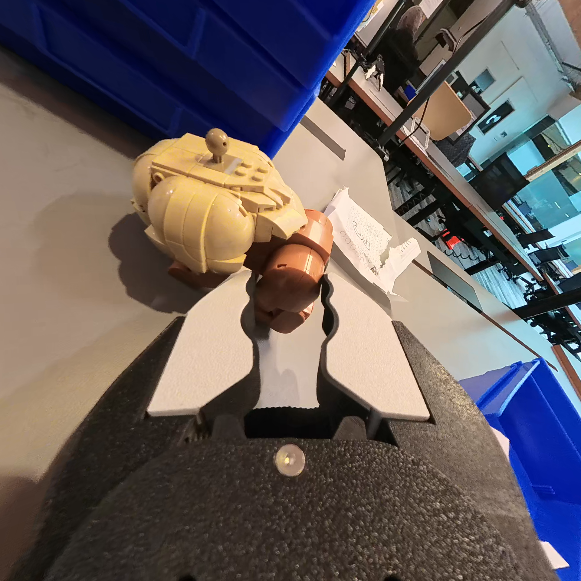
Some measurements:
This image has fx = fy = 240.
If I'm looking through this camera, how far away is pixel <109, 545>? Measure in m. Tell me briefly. Approximately 0.039 m.
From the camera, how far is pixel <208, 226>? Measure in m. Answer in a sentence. I'd say 0.102 m.
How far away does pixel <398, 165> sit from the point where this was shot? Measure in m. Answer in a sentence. Pixel <398, 165> sits about 1.719 m away.
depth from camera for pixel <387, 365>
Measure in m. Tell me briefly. Estimated at 0.076 m.
